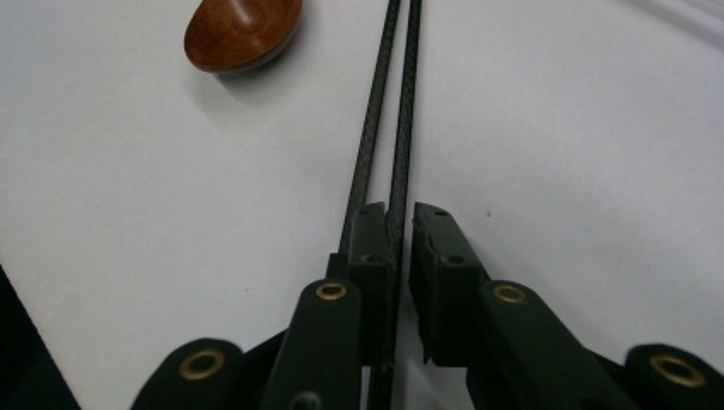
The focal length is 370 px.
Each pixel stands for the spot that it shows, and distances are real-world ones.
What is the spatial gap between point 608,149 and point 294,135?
10.4 cm

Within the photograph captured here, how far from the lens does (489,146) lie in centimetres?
12.3

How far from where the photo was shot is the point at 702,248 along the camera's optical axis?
10.5cm

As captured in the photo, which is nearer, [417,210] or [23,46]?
[417,210]

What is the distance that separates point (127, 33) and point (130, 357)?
13.3 cm

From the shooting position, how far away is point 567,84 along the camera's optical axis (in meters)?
0.13

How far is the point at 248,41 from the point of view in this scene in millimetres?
139

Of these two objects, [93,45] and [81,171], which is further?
[93,45]

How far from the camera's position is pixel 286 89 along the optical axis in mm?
139

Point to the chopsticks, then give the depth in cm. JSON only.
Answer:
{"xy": [376, 103], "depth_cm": 13.1}

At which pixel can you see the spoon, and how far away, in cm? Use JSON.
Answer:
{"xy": [241, 31], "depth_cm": 14.1}

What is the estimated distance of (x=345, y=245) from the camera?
0.332 ft

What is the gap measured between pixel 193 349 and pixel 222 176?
0.08 m

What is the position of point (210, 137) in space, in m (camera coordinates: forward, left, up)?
(0.132, 0.054, 0.024)

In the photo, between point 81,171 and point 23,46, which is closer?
point 81,171

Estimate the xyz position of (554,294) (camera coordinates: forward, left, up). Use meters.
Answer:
(0.102, -0.053, -0.025)

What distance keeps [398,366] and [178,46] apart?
14.8 centimetres

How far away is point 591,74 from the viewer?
132 mm

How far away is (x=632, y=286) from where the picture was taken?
0.334 feet
